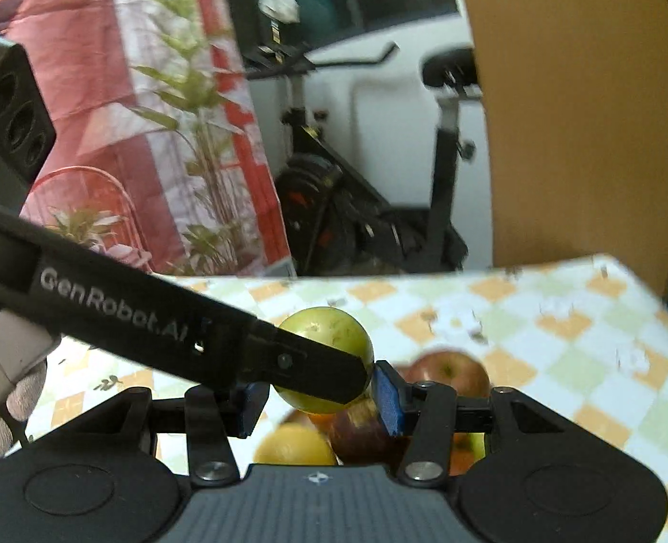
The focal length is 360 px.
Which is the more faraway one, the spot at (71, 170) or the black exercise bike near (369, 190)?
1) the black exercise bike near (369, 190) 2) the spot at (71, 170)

1)

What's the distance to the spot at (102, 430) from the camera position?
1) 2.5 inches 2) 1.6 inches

1)

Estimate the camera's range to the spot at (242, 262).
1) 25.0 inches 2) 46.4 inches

2)

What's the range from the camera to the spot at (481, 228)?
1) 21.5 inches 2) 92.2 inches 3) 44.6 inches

3)

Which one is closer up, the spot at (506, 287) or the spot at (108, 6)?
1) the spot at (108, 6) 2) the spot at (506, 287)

2)

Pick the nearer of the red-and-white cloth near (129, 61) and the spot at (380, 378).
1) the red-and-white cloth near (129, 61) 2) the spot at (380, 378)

2)

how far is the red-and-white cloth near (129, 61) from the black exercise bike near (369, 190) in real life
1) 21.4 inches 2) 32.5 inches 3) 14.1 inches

2)

